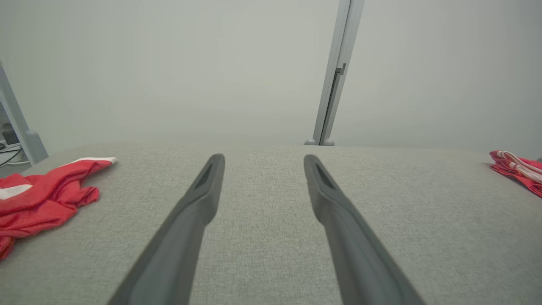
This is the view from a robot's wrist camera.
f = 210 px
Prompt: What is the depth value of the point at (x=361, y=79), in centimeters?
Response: I'd estimate 65.3 centimeters.

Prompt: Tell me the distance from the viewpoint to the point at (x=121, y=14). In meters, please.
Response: It's about 0.518 meters away.

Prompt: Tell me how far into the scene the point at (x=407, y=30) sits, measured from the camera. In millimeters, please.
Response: 589 millimeters from the camera.

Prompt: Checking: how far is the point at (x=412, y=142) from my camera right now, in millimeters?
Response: Approximately 776 millimeters.

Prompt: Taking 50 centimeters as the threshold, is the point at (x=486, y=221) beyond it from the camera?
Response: No

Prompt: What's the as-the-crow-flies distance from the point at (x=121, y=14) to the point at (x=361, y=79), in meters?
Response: It comes to 0.700 meters.

